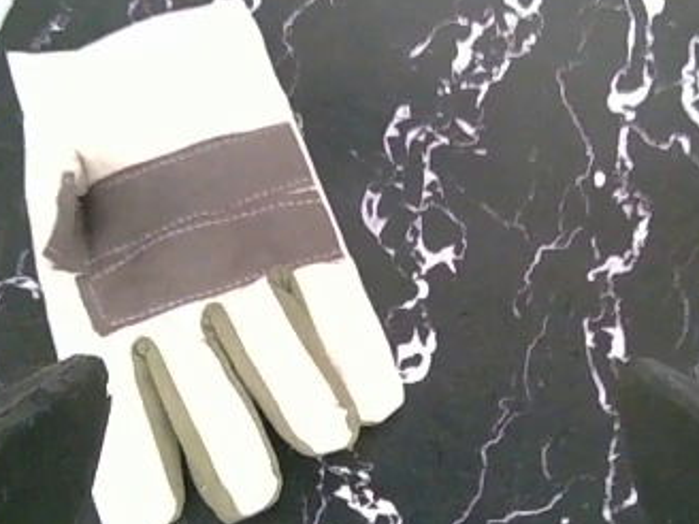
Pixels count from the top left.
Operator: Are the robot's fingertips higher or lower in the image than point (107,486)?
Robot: higher
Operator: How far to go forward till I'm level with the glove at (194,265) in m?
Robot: 0.157
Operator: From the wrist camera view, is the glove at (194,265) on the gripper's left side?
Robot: yes
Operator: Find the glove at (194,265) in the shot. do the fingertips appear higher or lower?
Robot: lower
